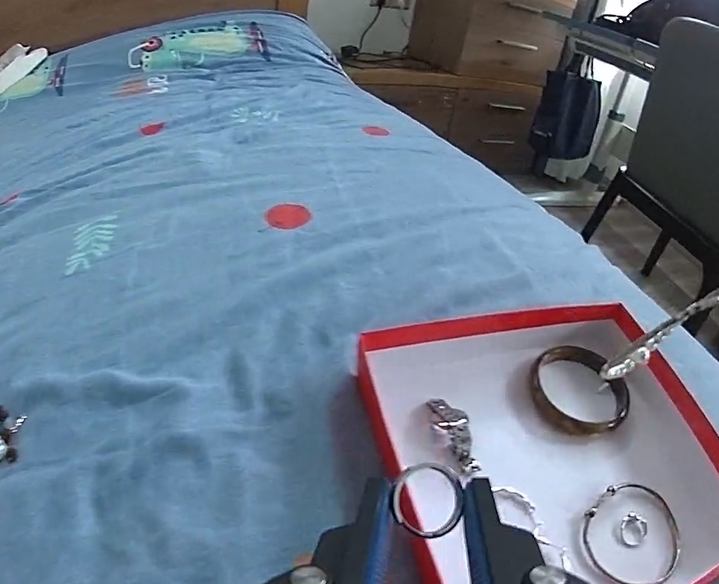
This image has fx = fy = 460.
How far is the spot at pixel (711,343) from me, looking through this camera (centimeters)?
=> Approx. 112.2 cm
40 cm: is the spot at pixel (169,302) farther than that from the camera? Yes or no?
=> No
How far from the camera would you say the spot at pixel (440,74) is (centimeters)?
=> Approx. 149.3 cm
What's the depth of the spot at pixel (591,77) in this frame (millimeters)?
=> Approx. 1470 mm
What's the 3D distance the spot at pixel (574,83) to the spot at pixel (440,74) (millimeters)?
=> Approx. 467 mm
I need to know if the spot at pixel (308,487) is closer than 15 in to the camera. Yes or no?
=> Yes
